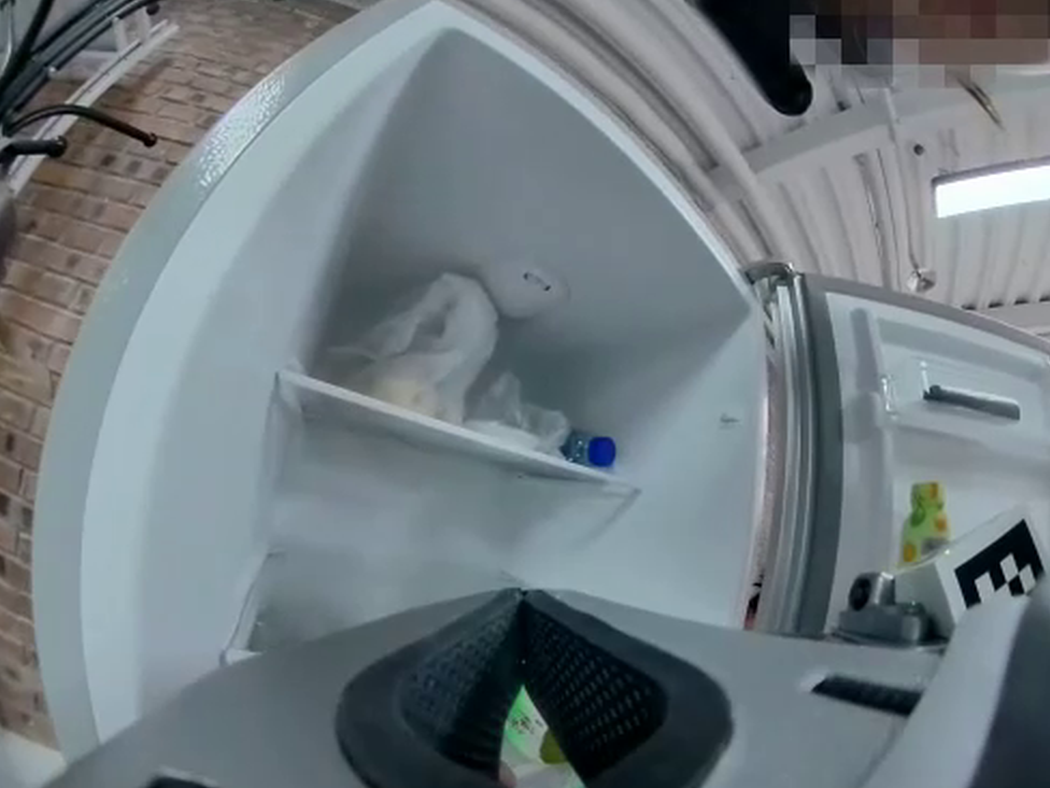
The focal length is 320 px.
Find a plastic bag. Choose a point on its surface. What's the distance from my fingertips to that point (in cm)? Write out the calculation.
Where the fingertips would meet: pixel (547, 589), depth ≈ 11.0 cm
Plastic bag: pixel (504, 412), depth ≈ 37.3 cm
Forward = object depth - fingertip depth = 37.3 - 11.0 = 26.3 cm
Right of the fingertips ≈ -3.1 cm
Down from the fingertips ≈ -8.5 cm
Distance = sqrt(forward^2 + right^2 + down^2) = sqrt(26.3^2 + (-3.1)^2 + (-8.5)^2) = 27.8 cm
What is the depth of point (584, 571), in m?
0.445
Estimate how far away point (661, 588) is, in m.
0.348
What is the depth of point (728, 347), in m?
0.348
